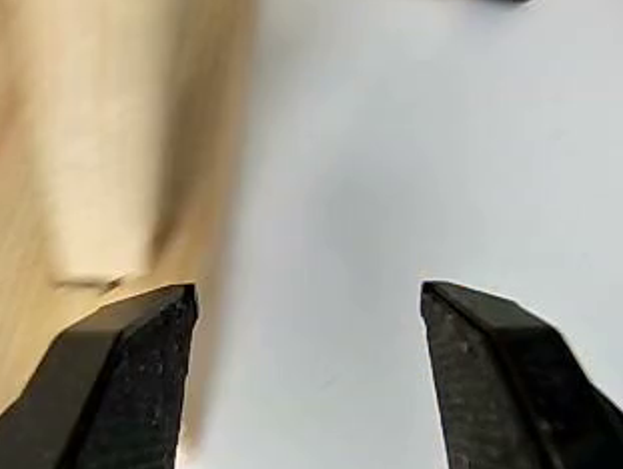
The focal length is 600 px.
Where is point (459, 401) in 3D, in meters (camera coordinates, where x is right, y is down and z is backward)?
(0.020, 0.022, -0.081)

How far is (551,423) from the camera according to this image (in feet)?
0.202

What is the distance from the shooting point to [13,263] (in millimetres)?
156

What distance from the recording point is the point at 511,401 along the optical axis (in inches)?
2.55

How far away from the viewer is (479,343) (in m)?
0.074

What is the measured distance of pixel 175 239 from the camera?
162 mm

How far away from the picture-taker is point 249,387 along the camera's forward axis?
0.153m

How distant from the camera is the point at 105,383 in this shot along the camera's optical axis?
0.210 feet

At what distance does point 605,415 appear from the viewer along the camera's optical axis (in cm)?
6.3

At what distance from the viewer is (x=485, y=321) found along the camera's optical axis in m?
0.077
